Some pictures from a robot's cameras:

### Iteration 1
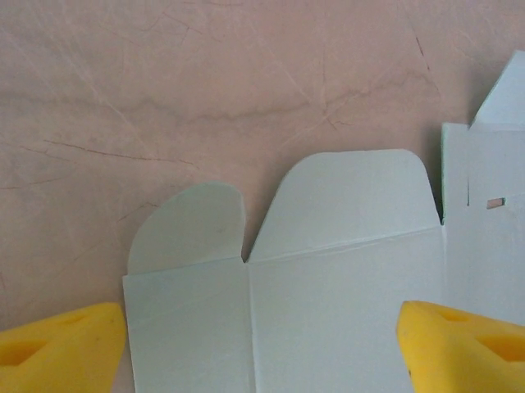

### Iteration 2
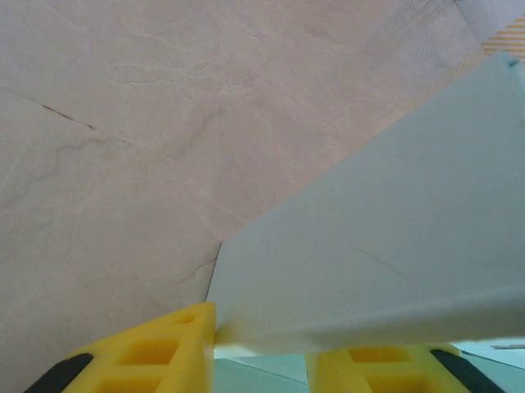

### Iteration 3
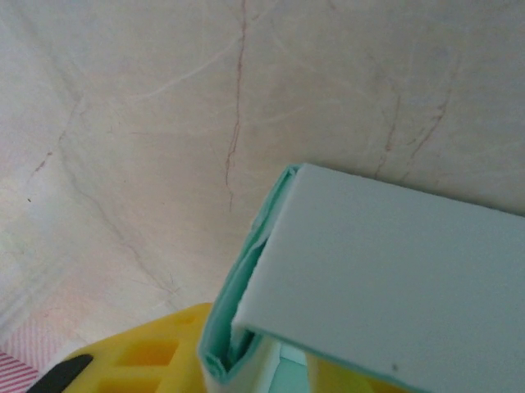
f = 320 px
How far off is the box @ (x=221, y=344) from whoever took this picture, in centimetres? around 4.8 cm
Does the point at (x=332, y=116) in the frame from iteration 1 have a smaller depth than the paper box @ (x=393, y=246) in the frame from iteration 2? no
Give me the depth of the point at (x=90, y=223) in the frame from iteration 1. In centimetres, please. around 9.5 cm
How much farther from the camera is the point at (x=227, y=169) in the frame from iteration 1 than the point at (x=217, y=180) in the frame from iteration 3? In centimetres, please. 3.1 cm
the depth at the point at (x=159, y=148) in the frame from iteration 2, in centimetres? around 12.7 cm
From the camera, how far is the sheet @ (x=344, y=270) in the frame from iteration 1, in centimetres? around 13.9 cm
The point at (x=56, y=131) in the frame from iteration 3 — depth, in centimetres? around 9.5 cm
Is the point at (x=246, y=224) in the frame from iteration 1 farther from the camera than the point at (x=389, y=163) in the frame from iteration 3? yes
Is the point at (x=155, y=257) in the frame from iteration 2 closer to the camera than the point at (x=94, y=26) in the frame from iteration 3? no
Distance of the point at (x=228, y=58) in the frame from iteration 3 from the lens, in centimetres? around 6.1 cm
